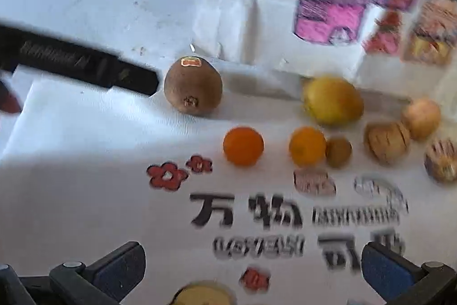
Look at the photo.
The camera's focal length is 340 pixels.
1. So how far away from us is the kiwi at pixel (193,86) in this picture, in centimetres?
about 28.9 cm
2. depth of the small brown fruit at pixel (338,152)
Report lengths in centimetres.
about 29.8 cm
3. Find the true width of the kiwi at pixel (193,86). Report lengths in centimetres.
about 5.8 cm
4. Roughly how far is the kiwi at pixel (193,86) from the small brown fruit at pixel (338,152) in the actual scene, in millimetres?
about 142 mm
